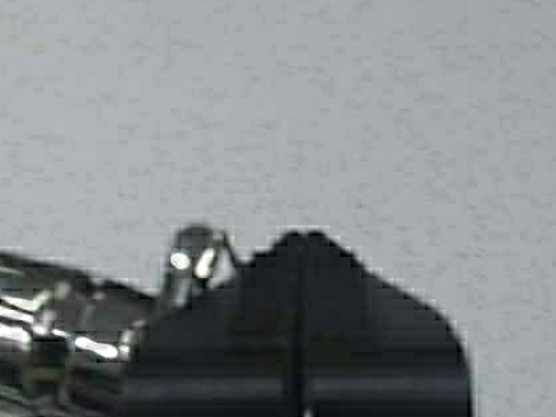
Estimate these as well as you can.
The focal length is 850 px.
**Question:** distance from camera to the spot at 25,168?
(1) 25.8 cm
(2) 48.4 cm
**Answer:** (2)

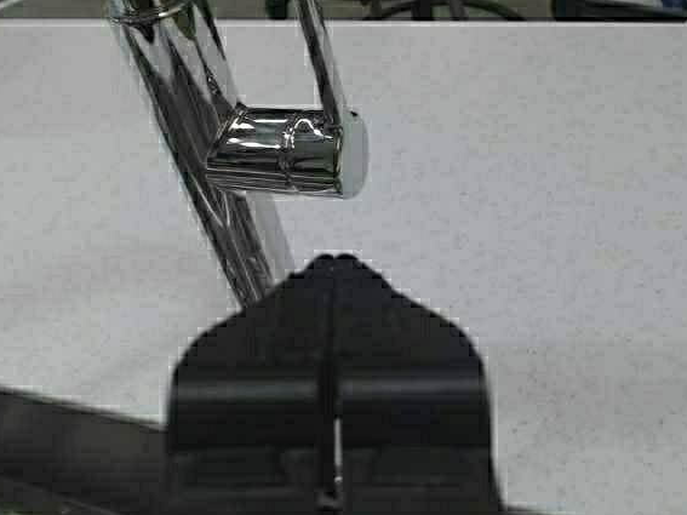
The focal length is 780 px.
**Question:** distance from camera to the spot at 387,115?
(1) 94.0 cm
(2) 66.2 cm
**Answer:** (2)

